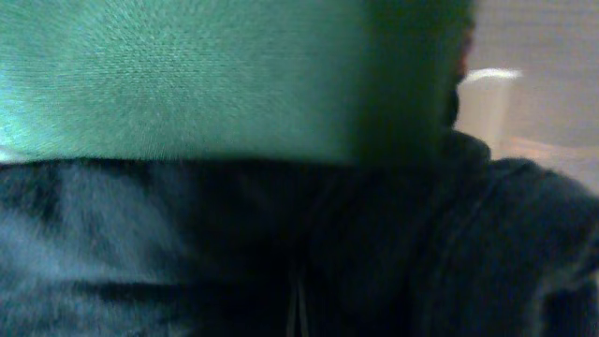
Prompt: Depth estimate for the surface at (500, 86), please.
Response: 17.6 cm

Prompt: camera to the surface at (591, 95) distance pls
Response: 17.3 cm

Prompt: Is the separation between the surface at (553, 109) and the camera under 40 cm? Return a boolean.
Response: true

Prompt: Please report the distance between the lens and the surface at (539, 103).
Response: 17.5 cm

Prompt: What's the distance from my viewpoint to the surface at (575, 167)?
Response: 17.9 cm

